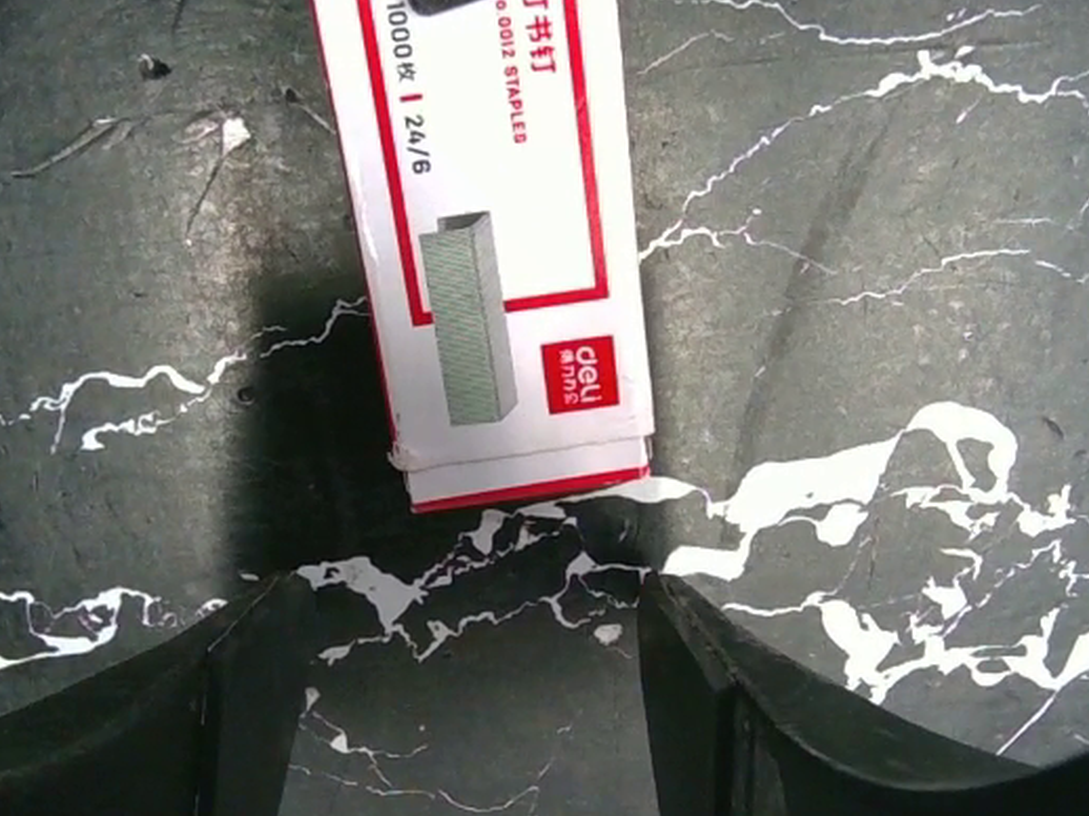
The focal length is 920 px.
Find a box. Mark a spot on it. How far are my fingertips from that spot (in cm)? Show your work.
Where the fingertips would meet: at (468, 593), depth: about 14.9 cm
Box: at (497, 245), depth: about 12.3 cm
Forward = object depth - fingertip depth = 12.3 - 14.9 = -2.6 cm
Right of the fingertips: about 0.5 cm
Down from the fingertips: about -5.0 cm
Total distance = sqrt(forward^2 + right^2 + down^2) = sqrt((-2.6)^2 + 0.5^2 + (-5.0)^2) = 5.7 cm
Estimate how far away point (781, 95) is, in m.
0.130
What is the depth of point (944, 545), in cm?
15.6
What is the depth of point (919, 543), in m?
0.155
